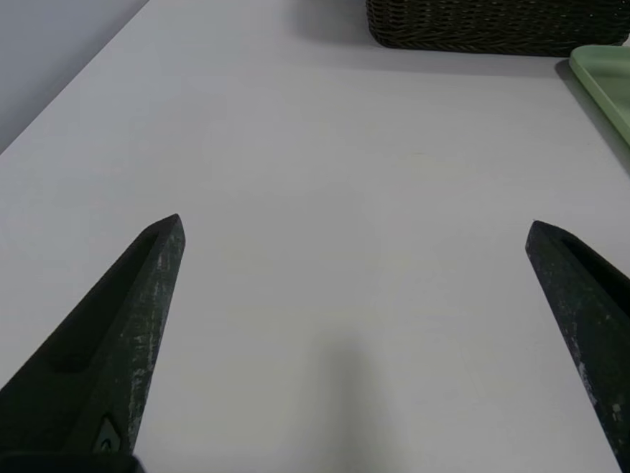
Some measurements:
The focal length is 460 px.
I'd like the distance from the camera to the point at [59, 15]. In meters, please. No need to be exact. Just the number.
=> 0.38
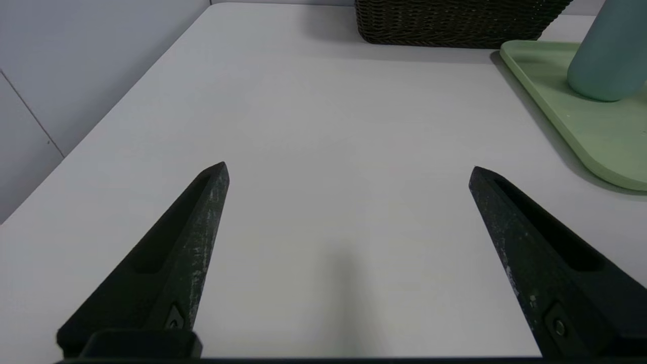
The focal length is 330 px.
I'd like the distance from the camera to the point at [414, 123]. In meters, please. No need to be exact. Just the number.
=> 0.31
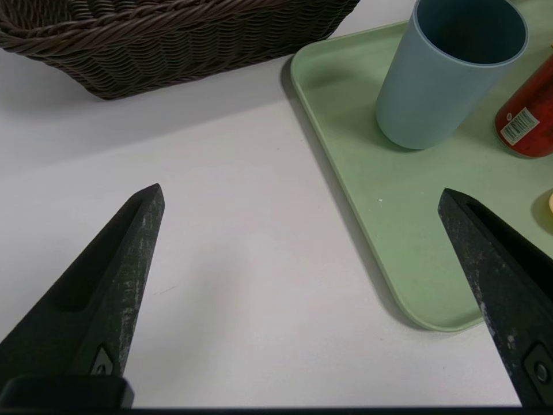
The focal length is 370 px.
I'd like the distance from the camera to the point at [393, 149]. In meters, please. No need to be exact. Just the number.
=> 0.31
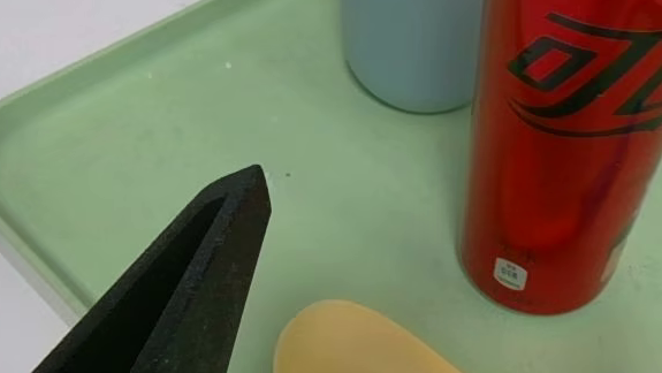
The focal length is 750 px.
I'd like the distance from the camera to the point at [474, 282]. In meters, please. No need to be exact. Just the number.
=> 0.25
